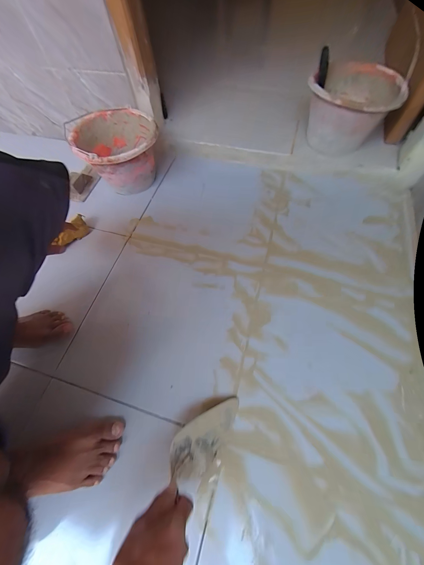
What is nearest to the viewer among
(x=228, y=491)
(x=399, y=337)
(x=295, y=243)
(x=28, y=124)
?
(x=228, y=491)

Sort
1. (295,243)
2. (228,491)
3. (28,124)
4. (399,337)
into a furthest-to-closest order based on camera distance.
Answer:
(28,124) → (295,243) → (399,337) → (228,491)

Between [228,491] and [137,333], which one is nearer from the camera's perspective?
[228,491]

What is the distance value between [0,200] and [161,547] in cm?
45.1

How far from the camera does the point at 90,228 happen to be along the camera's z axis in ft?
2.190

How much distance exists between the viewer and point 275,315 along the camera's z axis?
1.734 ft

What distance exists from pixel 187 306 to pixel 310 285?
305mm

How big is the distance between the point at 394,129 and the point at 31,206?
35.48 inches

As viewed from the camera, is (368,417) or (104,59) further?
(104,59)

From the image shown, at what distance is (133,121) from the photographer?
69.3cm

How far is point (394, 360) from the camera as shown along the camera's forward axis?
1.555 ft

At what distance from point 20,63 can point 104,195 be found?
475mm

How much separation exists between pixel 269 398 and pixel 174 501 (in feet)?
0.756

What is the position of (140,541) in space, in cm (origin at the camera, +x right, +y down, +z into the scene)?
(-8.6, 31.1, 26.8)

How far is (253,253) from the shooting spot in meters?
0.609

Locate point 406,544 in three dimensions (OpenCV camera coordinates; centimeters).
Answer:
(31.1, 42.0, 35.8)

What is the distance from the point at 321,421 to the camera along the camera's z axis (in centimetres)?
43.6

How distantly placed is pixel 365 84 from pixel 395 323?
0.669 metres

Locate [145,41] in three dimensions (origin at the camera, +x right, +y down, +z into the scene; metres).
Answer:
(-0.185, -0.669, 0.620)

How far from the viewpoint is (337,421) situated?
43.5 centimetres

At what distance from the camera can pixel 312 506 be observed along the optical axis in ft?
1.262

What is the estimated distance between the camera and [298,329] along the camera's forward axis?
50.7 centimetres

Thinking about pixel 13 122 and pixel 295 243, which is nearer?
pixel 295 243
